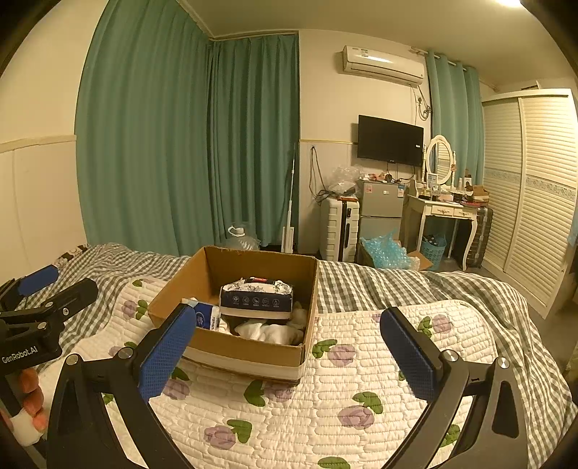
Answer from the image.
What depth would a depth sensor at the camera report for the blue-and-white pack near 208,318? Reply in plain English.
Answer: The picture puts the blue-and-white pack near 208,318 at a depth of 0.30 m.
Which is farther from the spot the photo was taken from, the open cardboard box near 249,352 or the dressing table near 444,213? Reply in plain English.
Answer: Of the open cardboard box near 249,352 and the dressing table near 444,213, the one farther from the camera is the dressing table.
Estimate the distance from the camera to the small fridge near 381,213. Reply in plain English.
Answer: The small fridge near 381,213 appears at a camera distance of 1.78 m.
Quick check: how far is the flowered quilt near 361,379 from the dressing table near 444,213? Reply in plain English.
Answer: From the flowered quilt near 361,379 to the dressing table near 444,213 it is 2.01 m.
